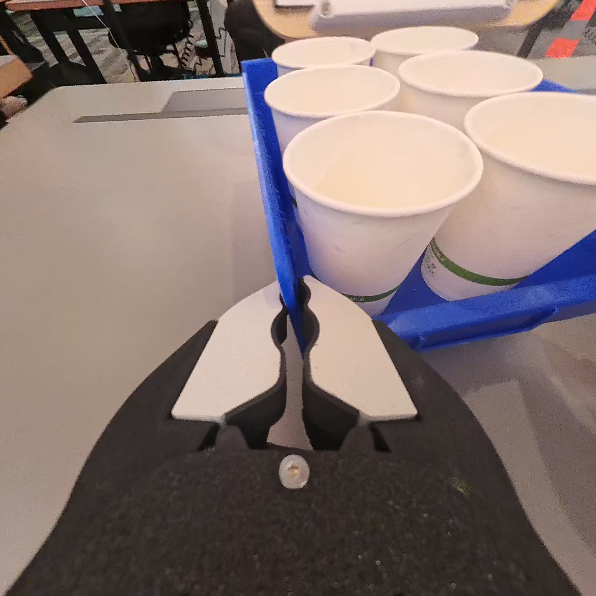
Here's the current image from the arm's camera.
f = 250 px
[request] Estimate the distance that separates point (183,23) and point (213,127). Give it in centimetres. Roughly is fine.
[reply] Looks like 221 centimetres.
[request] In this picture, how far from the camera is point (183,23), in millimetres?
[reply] 1740 millimetres from the camera.
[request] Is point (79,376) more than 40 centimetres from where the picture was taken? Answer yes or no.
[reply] no
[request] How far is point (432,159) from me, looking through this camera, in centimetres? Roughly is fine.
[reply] Estimated at 13 centimetres.
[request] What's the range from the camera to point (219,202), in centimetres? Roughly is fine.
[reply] About 30 centimetres from the camera.
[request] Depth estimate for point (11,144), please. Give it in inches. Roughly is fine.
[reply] I'd estimate 16 inches.
